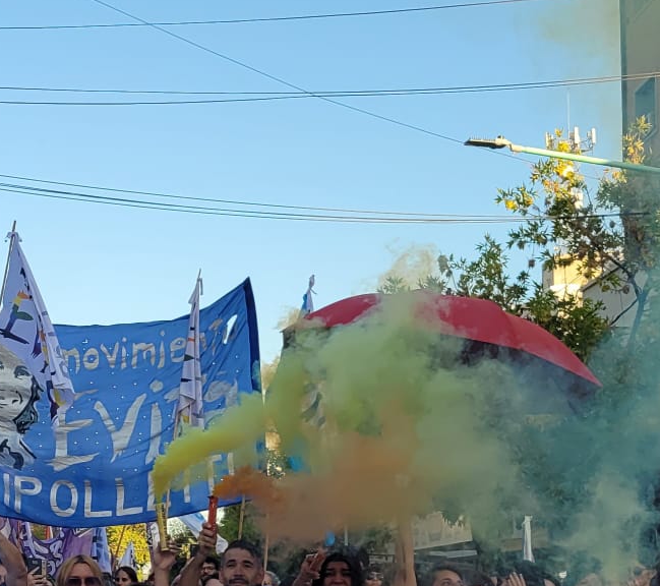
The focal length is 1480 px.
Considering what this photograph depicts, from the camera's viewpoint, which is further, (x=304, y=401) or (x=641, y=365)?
(x=641, y=365)

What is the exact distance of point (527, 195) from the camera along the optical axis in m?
21.9

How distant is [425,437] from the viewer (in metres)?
6.77

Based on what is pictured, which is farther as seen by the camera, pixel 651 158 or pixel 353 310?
pixel 651 158

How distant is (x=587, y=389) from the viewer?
8.38 meters

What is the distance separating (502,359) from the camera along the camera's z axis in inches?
303

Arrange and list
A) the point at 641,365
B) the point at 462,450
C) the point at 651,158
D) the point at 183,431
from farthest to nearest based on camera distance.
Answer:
the point at 651,158 → the point at 641,365 → the point at 183,431 → the point at 462,450

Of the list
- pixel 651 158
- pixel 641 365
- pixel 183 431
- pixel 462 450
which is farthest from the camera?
pixel 651 158

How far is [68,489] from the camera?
10.3m

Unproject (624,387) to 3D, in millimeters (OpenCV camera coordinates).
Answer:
(3712, 1208, 19195)

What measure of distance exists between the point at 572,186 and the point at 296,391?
15.2m

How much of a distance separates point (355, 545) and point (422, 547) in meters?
22.0

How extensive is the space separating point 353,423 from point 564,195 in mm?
15477

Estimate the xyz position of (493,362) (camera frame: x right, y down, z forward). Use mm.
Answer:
(824, 357, 7624)

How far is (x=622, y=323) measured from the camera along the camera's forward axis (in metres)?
32.2

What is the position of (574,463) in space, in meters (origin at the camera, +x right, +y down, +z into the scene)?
(2.98, 2.10, 18.46)

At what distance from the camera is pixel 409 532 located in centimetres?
667

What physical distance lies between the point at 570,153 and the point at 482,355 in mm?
12708

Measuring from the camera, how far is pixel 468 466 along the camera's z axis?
686 cm

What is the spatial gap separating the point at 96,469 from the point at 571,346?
14435 millimetres

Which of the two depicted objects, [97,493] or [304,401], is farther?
[97,493]

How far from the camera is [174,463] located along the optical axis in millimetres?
7773

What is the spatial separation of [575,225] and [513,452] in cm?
1234
